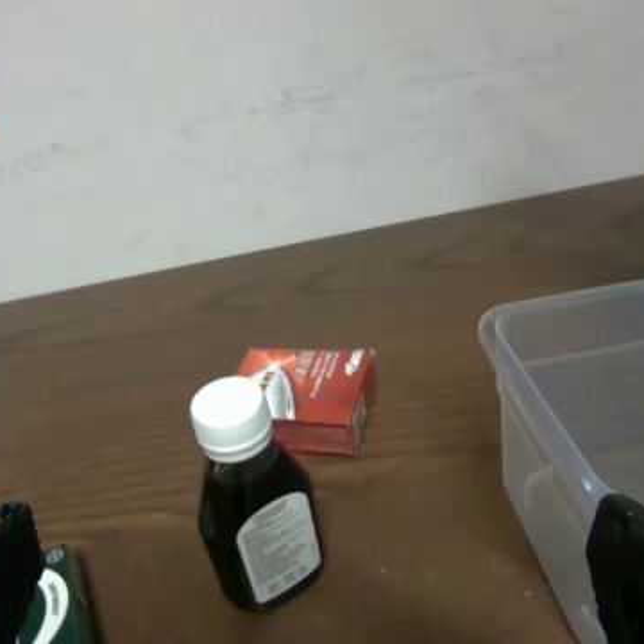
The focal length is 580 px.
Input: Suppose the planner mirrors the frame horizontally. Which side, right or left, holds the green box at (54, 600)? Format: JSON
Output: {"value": "right"}
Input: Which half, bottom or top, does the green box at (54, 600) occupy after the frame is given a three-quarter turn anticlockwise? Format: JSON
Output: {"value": "top"}
